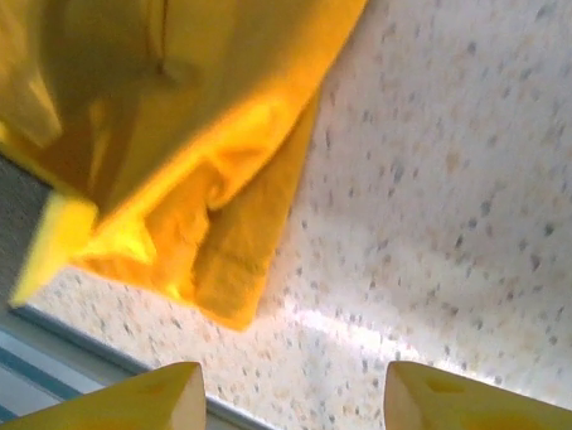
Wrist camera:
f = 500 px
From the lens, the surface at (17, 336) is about 24.1 centimeters away.
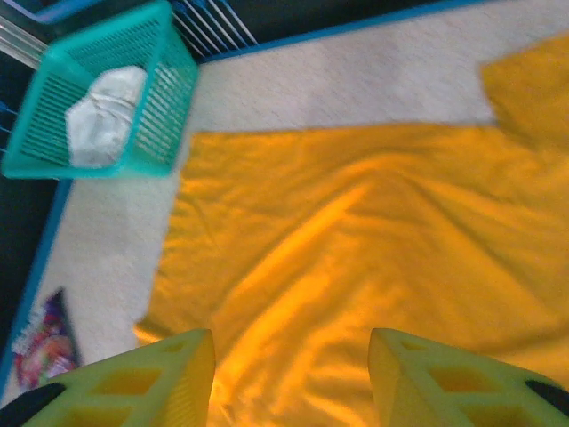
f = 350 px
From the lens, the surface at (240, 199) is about 44.5 centimeters away.
